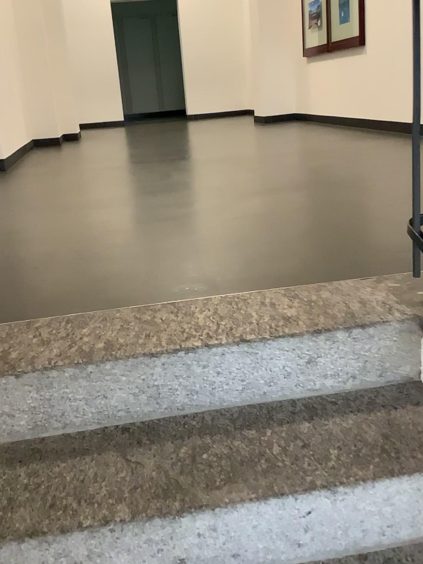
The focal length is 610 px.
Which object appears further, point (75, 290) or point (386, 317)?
point (75, 290)

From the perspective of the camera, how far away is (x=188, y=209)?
2.83m

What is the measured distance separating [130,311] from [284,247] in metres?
0.70

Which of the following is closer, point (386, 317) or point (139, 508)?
point (139, 508)

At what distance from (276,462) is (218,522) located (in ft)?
0.52

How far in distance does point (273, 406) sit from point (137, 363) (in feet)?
1.05

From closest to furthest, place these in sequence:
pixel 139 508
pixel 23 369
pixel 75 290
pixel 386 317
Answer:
1. pixel 139 508
2. pixel 23 369
3. pixel 386 317
4. pixel 75 290

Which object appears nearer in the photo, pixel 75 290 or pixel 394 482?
pixel 394 482

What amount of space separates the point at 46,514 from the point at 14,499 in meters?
0.08

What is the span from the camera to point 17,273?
2.00 meters

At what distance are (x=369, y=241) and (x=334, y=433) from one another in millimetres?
932

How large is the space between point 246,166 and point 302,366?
2.78 m

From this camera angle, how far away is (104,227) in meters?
2.59

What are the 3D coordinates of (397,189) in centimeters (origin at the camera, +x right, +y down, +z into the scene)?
(87, -43, 284)

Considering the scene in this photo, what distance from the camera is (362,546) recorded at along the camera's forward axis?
1.20 m

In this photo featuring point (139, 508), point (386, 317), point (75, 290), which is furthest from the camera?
point (75, 290)

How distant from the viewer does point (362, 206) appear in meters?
2.58

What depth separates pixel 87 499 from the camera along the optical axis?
1.13m

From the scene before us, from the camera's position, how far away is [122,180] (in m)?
3.84

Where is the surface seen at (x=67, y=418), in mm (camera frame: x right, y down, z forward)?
(-316, 298, 1362)

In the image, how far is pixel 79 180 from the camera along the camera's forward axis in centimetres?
401

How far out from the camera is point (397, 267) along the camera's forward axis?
177 centimetres

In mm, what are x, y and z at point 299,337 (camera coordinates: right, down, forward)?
(198, 124, 1402)
